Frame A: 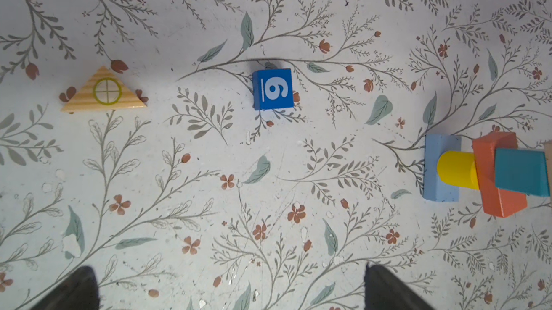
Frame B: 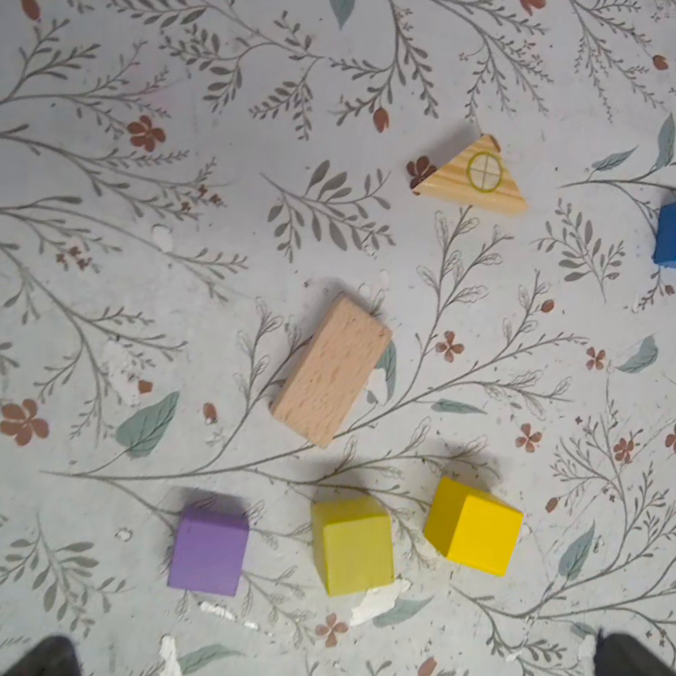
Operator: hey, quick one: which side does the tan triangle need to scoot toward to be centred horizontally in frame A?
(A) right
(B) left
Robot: A
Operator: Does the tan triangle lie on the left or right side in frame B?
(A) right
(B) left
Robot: A
